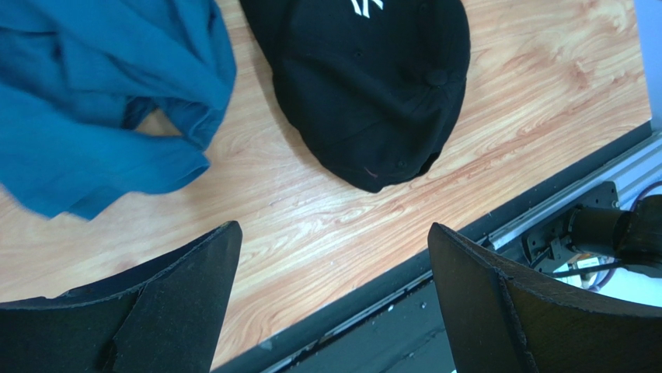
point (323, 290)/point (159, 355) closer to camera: Point (159, 355).
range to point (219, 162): 29.1 centimeters.
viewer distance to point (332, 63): 25.0 centimeters.
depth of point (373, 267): 35.6 centimeters.
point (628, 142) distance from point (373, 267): 50.8 centimeters.
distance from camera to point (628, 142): 54.7 centimeters.
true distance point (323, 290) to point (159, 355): 26.2 centimeters.
